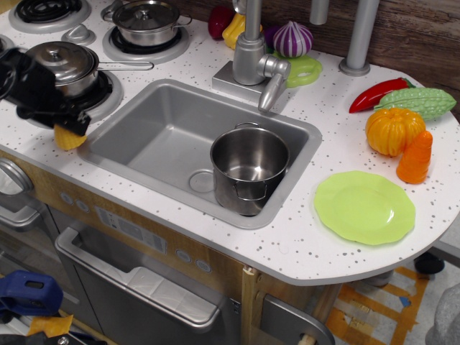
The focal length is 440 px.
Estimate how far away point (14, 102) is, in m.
0.452
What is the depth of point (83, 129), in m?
0.509
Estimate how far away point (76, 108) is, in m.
0.480
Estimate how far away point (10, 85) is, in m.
0.419
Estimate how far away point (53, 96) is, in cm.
45.8
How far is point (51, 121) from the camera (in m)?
0.521
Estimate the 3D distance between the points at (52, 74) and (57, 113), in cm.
4.2
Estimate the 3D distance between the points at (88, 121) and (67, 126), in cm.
4.2
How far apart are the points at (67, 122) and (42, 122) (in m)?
0.056
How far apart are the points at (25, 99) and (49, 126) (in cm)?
8.1
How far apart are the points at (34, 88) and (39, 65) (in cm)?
2.3
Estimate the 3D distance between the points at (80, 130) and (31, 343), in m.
0.327
